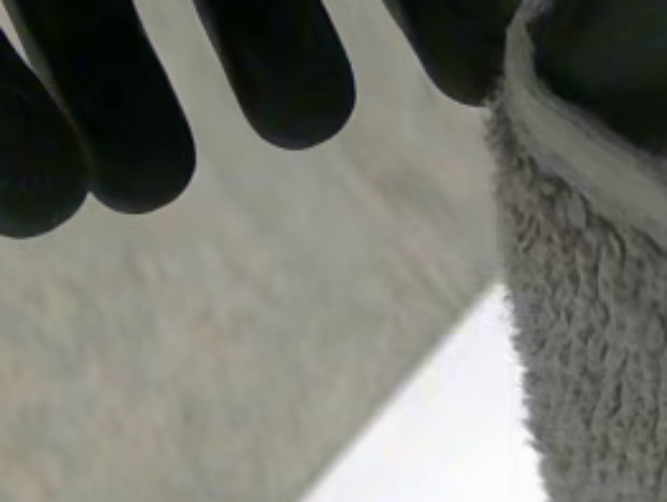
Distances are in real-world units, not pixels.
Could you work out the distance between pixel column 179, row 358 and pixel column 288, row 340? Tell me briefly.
Looks like 8.1 centimeters.
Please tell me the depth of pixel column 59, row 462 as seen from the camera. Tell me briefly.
Around 64.6 centimeters.
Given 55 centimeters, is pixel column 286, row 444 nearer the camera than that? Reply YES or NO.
NO
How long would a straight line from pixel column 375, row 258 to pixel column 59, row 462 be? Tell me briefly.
Just about 26.6 centimeters.
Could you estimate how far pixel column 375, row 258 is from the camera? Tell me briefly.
Around 74.6 centimeters.
